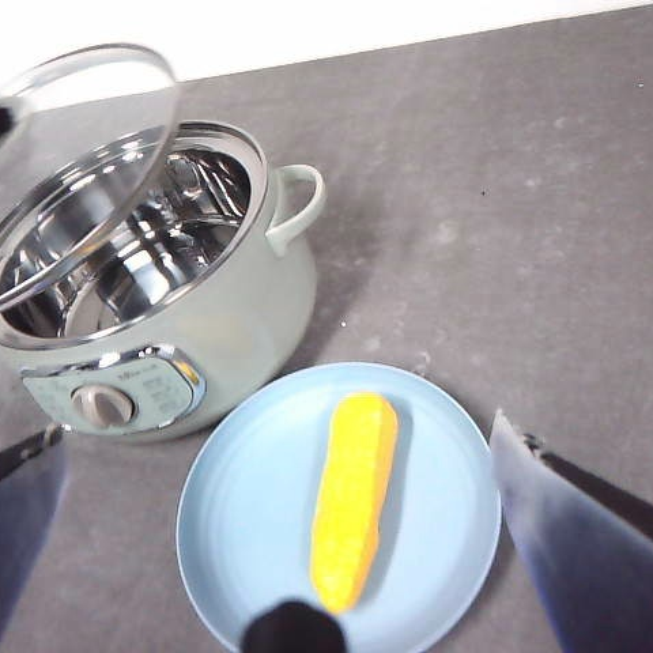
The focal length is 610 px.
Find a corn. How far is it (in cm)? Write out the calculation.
Pixel: (362, 438)
Edges: (331, 611), (370, 392)
Size in pixels = √((370 - 331)² + (611 - 392)²) = 222 px
Real size ≈ 12.9 cm
Distance = focal length · real size / size in pixels = 610 · 12.9 / 222 = 35.4 cm
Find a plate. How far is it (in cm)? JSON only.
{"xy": [248, 502], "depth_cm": 40.9}
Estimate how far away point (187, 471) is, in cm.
44.7
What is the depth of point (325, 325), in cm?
50.0
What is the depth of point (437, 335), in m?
0.458
